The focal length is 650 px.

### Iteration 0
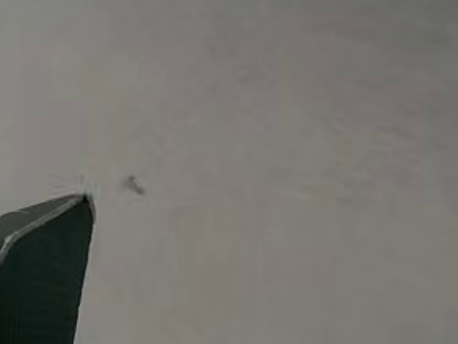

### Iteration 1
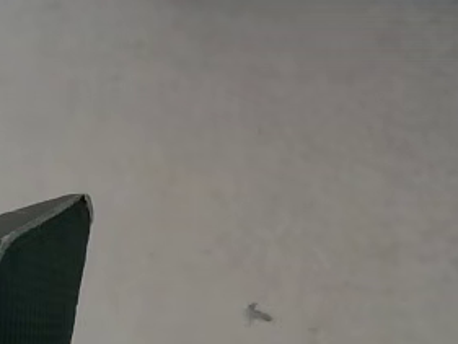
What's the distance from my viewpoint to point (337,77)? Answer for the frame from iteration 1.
approx. 271 millimetres

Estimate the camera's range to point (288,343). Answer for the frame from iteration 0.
approx. 166 millimetres

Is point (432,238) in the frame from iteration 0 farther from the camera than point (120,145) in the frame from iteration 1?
no

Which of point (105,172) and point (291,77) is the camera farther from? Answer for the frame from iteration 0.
point (291,77)

